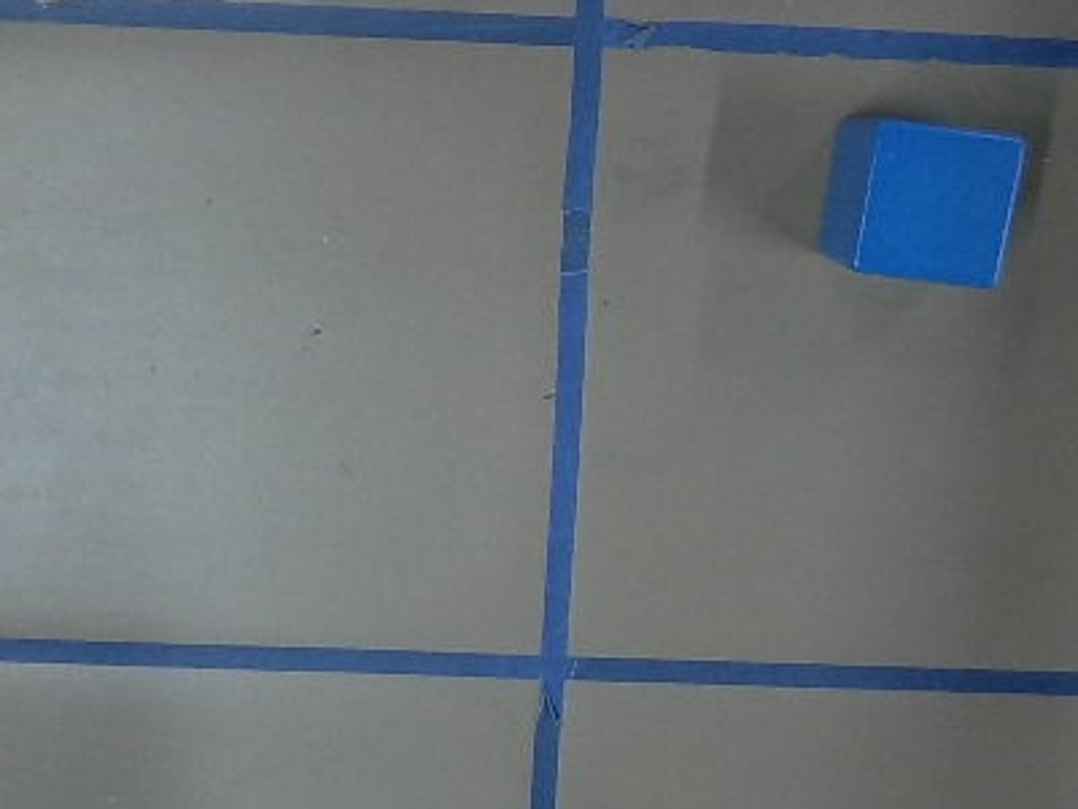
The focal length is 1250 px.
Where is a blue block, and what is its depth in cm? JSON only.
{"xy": [925, 192], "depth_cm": 40.4}
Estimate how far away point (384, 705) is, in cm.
49.6
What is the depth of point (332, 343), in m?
0.462
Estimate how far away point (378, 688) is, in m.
0.494
